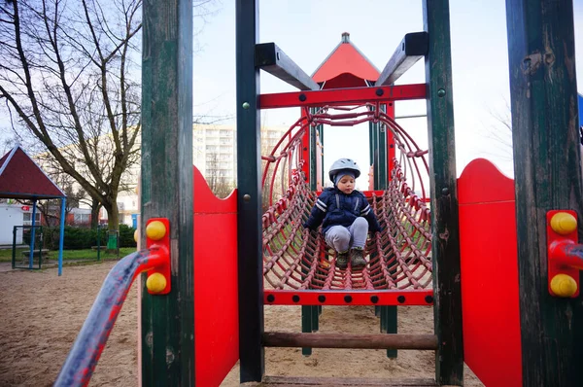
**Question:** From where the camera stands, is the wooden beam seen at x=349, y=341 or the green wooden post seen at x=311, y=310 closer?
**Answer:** the wooden beam

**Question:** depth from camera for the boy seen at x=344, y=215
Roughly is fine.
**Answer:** approximately 334 cm

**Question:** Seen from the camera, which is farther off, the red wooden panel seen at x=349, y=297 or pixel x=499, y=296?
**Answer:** the red wooden panel seen at x=349, y=297

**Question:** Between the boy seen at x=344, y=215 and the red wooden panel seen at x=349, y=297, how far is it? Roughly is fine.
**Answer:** approximately 113 cm

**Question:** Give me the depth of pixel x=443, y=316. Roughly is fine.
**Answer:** approximately 213 cm

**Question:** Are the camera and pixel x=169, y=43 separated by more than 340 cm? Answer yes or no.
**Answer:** no

